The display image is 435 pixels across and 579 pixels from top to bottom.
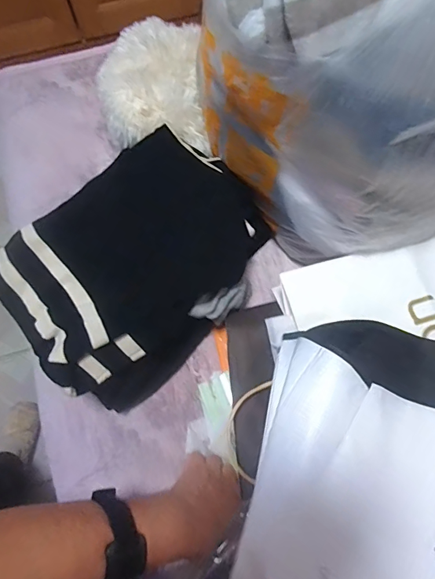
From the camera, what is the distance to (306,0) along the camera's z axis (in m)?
0.29

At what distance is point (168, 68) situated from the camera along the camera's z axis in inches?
21.33

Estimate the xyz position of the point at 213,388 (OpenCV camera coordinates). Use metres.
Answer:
(-0.005, 0.114, 0.481)

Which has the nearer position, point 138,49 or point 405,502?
point 405,502

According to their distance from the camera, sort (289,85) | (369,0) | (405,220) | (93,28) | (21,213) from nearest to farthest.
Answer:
1. (369,0)
2. (289,85)
3. (405,220)
4. (21,213)
5. (93,28)

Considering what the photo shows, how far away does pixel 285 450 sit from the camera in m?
0.34

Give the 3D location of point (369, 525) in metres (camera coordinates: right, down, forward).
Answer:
(0.122, 0.190, 0.340)

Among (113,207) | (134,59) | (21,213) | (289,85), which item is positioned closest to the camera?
(289,85)

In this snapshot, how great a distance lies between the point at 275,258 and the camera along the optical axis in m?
0.55

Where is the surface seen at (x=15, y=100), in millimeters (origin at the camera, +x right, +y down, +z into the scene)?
(-305, -284, 610)

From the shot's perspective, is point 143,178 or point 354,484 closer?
point 354,484

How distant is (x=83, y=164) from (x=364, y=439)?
49.2 cm

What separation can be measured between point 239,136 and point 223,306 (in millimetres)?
183

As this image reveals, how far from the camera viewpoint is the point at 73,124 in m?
0.59

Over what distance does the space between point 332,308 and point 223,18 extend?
0.987ft

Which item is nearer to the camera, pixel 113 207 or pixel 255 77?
pixel 255 77

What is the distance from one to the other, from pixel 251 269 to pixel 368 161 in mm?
226

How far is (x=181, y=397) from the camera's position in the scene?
487 millimetres

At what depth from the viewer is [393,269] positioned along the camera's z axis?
46.2 cm

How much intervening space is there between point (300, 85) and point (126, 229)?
8.89 inches

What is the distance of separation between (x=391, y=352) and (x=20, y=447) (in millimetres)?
761

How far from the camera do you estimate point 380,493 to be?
1.159 ft

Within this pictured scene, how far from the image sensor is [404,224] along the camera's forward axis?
1.362 ft
